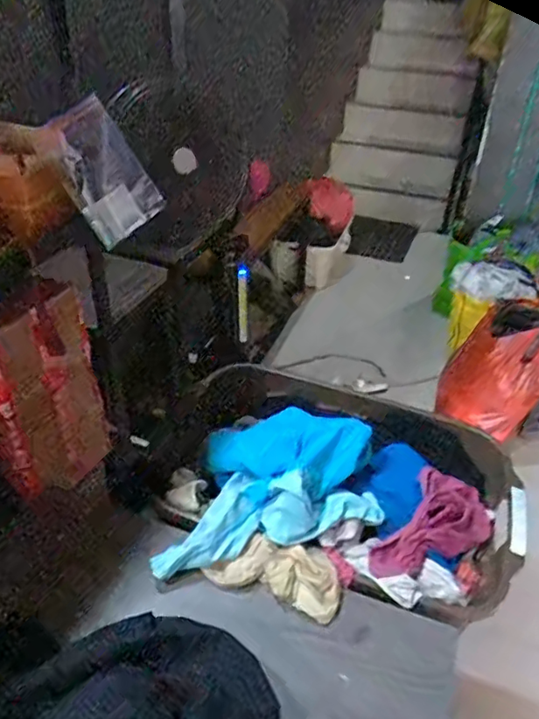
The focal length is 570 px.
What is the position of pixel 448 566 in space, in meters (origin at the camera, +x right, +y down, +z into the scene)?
(0.253, 0.292, 0.812)

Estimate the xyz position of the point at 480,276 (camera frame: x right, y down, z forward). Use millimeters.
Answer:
(809, -316, 2198)

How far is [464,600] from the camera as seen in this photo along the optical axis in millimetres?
774

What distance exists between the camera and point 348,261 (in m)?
2.794

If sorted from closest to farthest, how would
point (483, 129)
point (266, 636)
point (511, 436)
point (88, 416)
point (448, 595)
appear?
1. point (266, 636)
2. point (448, 595)
3. point (88, 416)
4. point (511, 436)
5. point (483, 129)

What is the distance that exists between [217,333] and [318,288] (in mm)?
1188

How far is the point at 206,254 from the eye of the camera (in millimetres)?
1676

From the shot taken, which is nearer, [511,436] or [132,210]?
[132,210]

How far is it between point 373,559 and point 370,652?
0.132 m

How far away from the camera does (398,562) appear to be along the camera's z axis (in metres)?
0.785

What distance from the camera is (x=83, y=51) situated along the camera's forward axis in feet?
2.611

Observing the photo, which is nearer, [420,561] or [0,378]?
[420,561]

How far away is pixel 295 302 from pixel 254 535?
7.407ft

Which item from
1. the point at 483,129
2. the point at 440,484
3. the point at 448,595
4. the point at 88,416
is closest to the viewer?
the point at 448,595

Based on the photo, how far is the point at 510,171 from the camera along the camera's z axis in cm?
248.1

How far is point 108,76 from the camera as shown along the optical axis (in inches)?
32.30

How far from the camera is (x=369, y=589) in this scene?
2.383 ft

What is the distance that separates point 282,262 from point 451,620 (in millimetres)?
2245

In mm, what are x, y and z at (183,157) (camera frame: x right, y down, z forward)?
(-217, -510, 1446)

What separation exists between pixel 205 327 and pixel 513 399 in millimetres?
1048

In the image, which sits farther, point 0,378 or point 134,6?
point 0,378

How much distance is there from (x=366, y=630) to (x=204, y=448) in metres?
0.372

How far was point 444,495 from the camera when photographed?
85.1 centimetres
